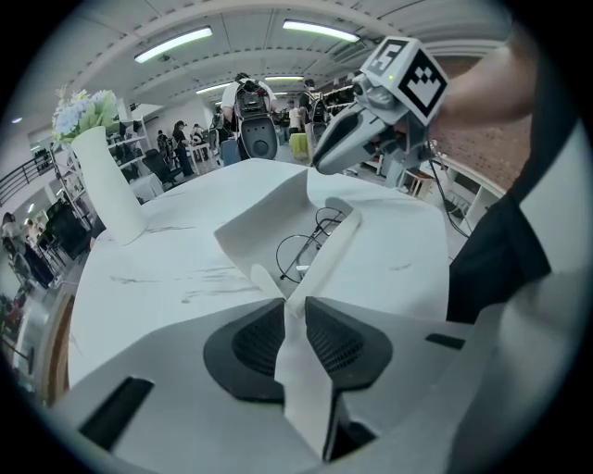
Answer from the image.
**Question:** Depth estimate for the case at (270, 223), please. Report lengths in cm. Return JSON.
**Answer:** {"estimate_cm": 15.6}

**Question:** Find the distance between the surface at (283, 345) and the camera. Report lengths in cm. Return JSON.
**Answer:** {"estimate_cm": 9.6}

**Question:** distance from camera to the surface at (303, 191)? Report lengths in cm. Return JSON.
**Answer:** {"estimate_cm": 20.7}

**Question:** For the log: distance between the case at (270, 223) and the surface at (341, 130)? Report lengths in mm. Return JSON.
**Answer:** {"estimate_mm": 165}

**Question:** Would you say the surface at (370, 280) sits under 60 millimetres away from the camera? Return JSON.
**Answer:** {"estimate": false}

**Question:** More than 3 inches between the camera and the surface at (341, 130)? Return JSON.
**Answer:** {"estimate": true}

